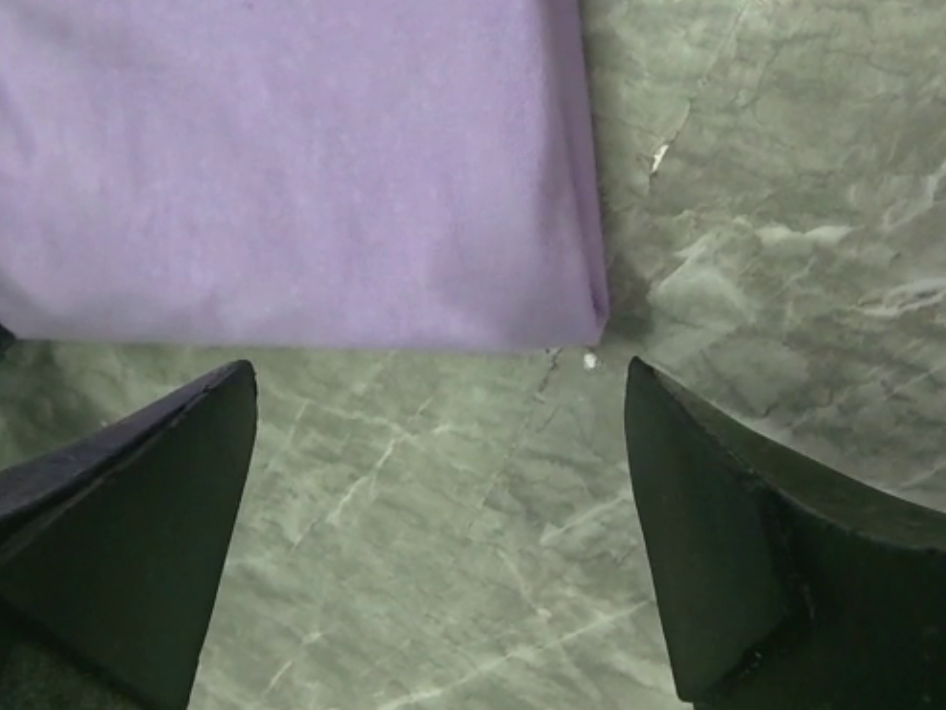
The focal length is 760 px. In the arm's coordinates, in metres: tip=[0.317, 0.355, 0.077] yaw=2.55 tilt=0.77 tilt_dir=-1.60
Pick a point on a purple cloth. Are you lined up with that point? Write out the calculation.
Purple cloth: pixel (242, 90)
Where the gripper would land if lowered straight down: (520, 329)
Offset right in the image ≈ -0.089 m
Offset up in the image ≈ 0.057 m
Image right, in the arm's axes = (cos(yaw), sin(yaw)) = (cos(2.55), sin(2.55)) = (-0.830, 0.558)
Image up, in the arm's axes = (-sin(yaw), cos(yaw)) = (-0.558, -0.830)
Move = offset right × image right + offset up × image up = -0.089 × (-0.830, 0.558) + 0.057 × (-0.558, -0.830) = (0.042, -0.097) m
Goal = tip + move = (0.317, 0.355) + (0.042, -0.097) = (0.359, 0.258) m
Distance to move = √(0.042² + (-0.097)²) = 0.106 m
Lined up (within 0.02 m)? 0.106 ≥ 0.02, so no
